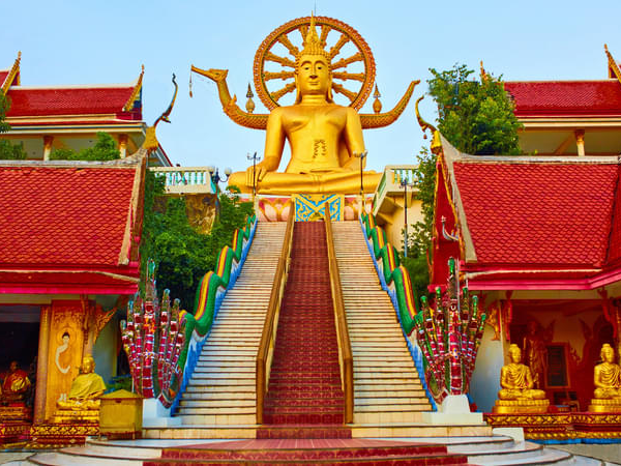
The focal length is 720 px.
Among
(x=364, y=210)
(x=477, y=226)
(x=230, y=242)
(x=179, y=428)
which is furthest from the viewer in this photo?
(x=364, y=210)

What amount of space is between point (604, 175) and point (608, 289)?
131 inches

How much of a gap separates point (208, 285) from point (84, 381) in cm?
299

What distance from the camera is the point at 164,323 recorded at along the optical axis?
9.77 metres

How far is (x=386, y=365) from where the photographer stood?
37.9ft

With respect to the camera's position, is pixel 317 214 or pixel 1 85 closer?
pixel 317 214

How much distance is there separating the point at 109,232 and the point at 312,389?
498 centimetres

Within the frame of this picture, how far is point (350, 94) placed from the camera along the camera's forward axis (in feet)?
86.4

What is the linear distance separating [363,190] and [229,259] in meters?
8.66

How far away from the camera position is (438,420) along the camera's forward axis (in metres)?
9.66

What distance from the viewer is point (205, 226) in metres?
19.8

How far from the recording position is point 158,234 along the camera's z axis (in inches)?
620

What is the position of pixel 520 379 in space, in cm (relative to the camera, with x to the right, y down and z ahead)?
(315, 220, 1087)

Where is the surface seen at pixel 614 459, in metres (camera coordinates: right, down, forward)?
(4.19, 3.12, 10.01)

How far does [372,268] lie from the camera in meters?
16.0

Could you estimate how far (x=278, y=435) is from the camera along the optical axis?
29.6 ft

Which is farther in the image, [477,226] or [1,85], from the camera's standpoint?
[1,85]

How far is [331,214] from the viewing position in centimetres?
2210

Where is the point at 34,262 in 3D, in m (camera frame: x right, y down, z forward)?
(-4.68, 0.50, 12.21)

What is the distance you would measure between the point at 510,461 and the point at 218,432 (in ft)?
11.6

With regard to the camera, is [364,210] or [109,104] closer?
[364,210]

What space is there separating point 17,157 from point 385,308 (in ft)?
36.0

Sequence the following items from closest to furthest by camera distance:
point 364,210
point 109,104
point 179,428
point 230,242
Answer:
1. point 179,428
2. point 230,242
3. point 364,210
4. point 109,104
